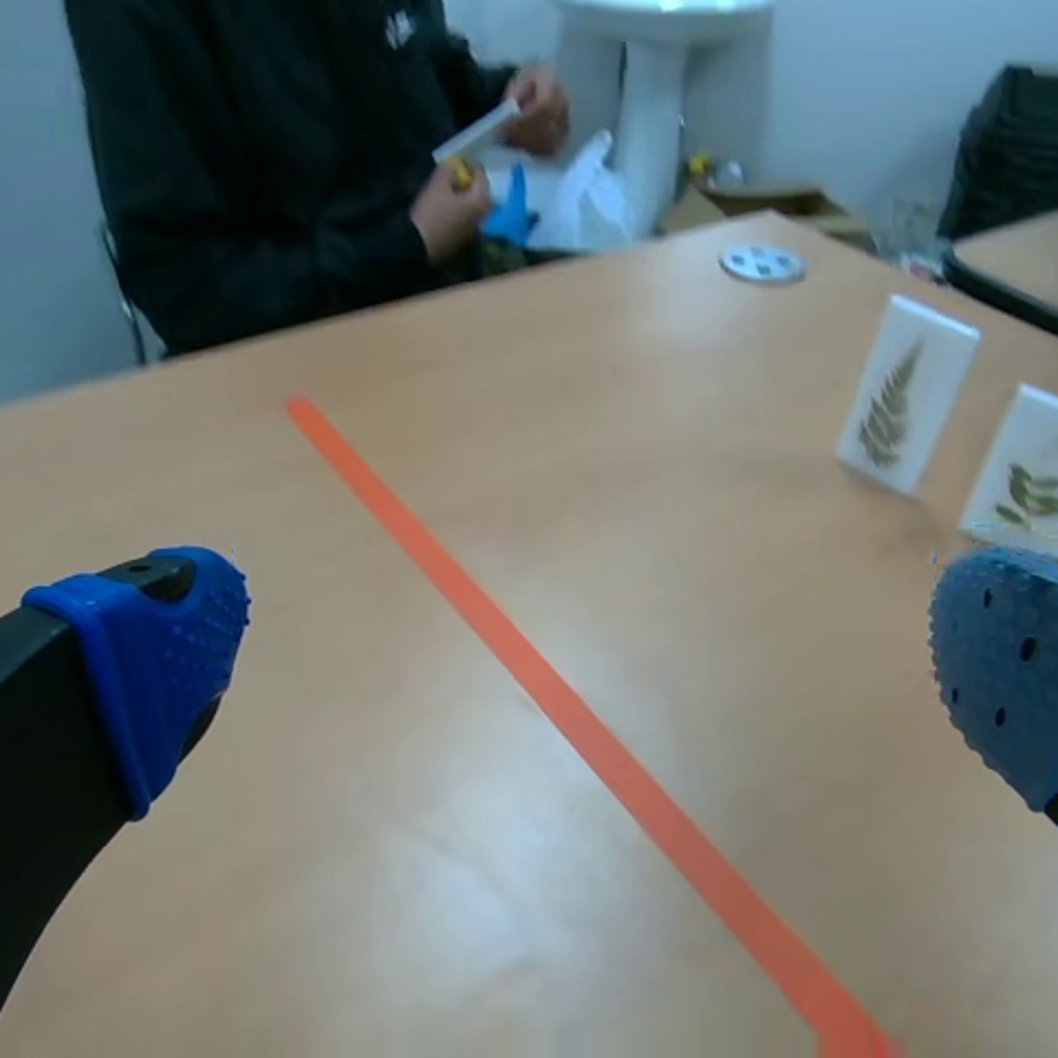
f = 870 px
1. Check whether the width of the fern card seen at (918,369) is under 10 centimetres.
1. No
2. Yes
2
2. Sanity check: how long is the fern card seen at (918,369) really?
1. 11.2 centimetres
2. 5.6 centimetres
1
